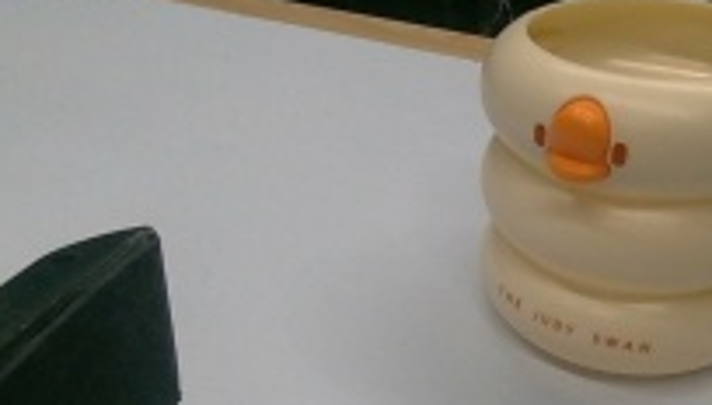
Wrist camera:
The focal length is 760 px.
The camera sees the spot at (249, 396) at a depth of 9.6 inches.
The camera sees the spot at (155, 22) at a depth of 23.0 inches.
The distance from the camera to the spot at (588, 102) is 7.3 inches.
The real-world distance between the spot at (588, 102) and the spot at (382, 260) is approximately 5.2 inches.
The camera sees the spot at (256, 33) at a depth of 21.9 inches.
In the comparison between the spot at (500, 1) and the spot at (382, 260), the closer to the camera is the spot at (382, 260).
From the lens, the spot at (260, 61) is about 20.0 inches away.
